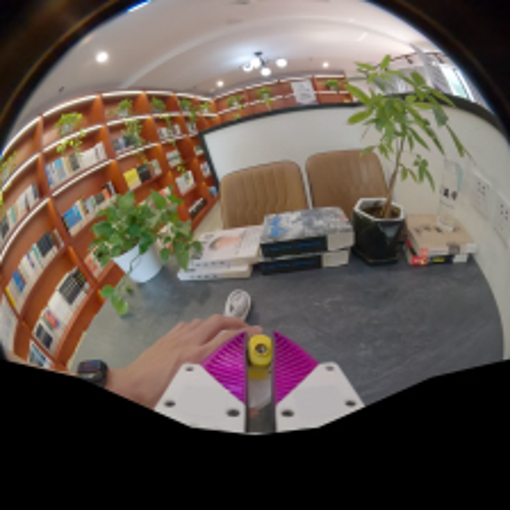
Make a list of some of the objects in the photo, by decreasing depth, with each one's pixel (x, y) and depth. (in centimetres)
1. green potted plant: [265, 94], 335.2 cm
2. book: [185, 183], 284.9 cm
3. green potted plant: [158, 105], 202.5 cm
4. book: [130, 178], 179.7 cm
5. brown leather chair: [249, 194], 94.4 cm
6. brown leather chair: [338, 178], 86.9 cm
7. white plant pot: [146, 265], 58.2 cm
8. book: [221, 249], 53.8 cm
9. green potted plant: [140, 237], 51.4 cm
10. book: [235, 269], 49.0 cm
11. book: [340, 258], 42.4 cm
12. book: [317, 228], 42.2 cm
13. black plant pot: [376, 240], 36.6 cm

